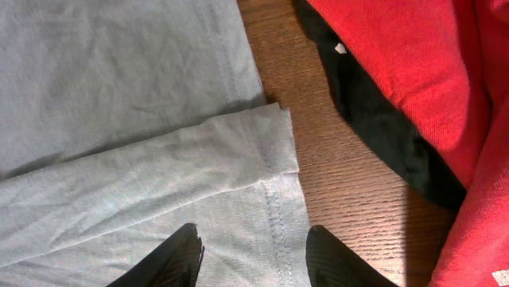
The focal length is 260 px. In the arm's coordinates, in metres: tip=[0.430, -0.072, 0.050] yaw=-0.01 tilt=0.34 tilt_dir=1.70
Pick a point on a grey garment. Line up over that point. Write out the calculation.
Grey garment: pixel (92, 210)
Going straight down, the gripper lands at: (257, 192)
Gap right in the image ≈ -0.103 m
Gap up in the image ≈ -0.015 m
Image right, in the arm's axes = (cos(yaw), sin(yaw)) = (cos(-0.01), sin(-0.01)) = (1.000, -0.010)
Image up, in the arm's axes = (-sin(yaw), cos(yaw)) = (0.010, 1.000)
Move = gap right * image right + gap up * image up = -0.103 * (1.000, -0.010) + (-0.015) * (0.010, 1.000) = (-0.103, -0.014) m
Goal = tip + move = (0.430, -0.072) + (-0.103, -0.014) = (0.327, -0.086) m
Distance to move = sqrt((-0.103)^2 + (-0.014)^2) = 0.104 m
Lined up before moving (within 0.02 m)? 0.104 >= 0.02, so no
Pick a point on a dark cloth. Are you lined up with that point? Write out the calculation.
Dark cloth: pixel (387, 131)
Going straight down, the gripper lands at: (257, 192)
Gap right in the image ≈ 0.067 m
Gap up in the image ≈ 0.037 m
Image right, in the arm's axes = (cos(yaw), sin(yaw)) = (cos(-0.01), sin(-0.01)) = (1.000, -0.010)
Image up, in the arm's axes = (-sin(yaw), cos(yaw)) = (0.010, 1.000)
Move = gap right * image right + gap up * image up = 0.067 * (1.000, -0.010) + 0.037 * (0.010, 1.000) = (0.067, 0.036) m
Goal = tip + move = (0.430, -0.072) + (0.067, 0.036) = (0.497, -0.036) m
Distance to move = sqrt(0.067^2 + 0.036^2) = 0.076 m
Lined up (within 0.02 m)? 0.076 >= 0.02, so no
